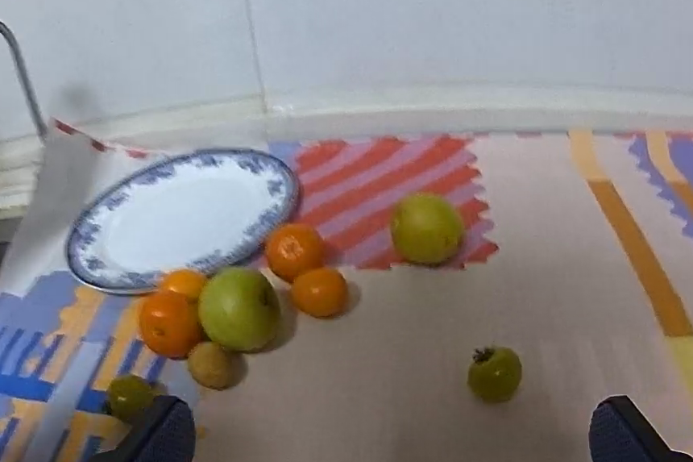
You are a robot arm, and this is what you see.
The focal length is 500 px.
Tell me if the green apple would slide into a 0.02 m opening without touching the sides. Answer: No.
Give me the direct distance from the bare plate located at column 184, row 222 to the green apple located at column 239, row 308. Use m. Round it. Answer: Around 0.18 m.
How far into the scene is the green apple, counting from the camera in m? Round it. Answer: Around 0.27 m.
